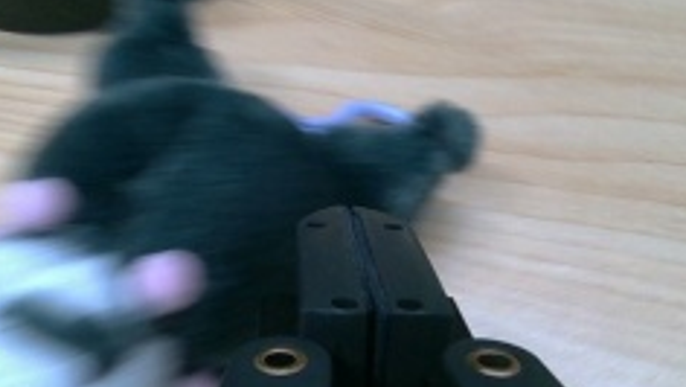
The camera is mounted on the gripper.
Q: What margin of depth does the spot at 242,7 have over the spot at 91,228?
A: Close to 0.122 meters.
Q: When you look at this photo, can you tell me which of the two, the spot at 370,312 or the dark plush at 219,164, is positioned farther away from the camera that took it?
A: The dark plush at 219,164 sits farther back.
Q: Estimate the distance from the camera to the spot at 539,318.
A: Close to 0.145 meters.
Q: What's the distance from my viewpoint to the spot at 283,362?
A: That's 0.071 meters.
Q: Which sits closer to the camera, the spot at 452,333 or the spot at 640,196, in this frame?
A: It's the spot at 452,333.
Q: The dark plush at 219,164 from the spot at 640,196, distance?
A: The distance is about 0.111 meters.
